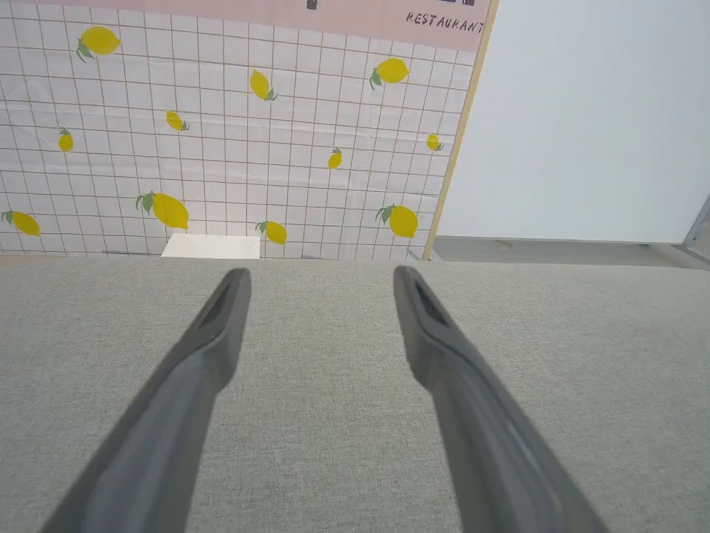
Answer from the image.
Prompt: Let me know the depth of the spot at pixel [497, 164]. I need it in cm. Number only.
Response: 116.9

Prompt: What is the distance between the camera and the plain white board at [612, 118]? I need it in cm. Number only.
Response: 117.8

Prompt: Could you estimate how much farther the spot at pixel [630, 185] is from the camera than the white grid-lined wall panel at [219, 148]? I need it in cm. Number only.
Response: 54.9

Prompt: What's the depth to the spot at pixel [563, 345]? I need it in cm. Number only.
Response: 35.2

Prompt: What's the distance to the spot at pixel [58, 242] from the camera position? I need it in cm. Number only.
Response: 80.4

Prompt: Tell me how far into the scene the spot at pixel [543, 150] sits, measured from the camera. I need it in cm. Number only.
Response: 118.2

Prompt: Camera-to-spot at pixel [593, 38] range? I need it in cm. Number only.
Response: 103.4

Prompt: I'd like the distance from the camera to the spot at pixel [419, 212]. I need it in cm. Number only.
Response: 98.5

